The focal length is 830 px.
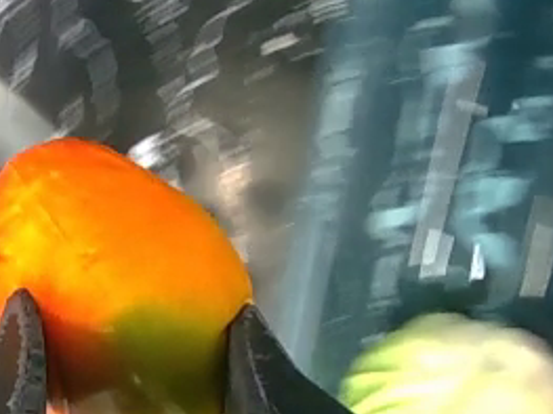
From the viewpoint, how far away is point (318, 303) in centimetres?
37.8

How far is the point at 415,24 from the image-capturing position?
0.390 metres

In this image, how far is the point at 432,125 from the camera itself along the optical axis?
39.3 centimetres

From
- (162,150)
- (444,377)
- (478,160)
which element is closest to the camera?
(444,377)

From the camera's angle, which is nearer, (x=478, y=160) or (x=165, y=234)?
(x=165, y=234)

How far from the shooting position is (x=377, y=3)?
0.395 m

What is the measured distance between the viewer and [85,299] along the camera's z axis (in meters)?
0.127

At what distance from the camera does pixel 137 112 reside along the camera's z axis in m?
0.435

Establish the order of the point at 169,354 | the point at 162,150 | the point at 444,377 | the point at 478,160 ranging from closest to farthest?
the point at 169,354 → the point at 444,377 → the point at 478,160 → the point at 162,150

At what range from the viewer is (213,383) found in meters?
0.133

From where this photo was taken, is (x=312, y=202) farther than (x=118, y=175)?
Yes

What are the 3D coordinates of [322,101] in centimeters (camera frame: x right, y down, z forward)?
(2.1, -5.1, 40.6)

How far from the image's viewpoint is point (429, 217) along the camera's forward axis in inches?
15.63

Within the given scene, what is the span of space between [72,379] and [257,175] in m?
0.320

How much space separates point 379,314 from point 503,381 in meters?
0.095

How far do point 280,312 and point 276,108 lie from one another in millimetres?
103

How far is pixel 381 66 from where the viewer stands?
0.397 metres

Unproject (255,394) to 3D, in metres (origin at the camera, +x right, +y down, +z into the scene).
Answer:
(-0.003, 0.023, 0.100)

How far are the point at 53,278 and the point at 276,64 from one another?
0.294 m

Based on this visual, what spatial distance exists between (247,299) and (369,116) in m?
0.267

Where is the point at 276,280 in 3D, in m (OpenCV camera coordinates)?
(-0.001, 0.037, 0.422)

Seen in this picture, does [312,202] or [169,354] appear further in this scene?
[312,202]
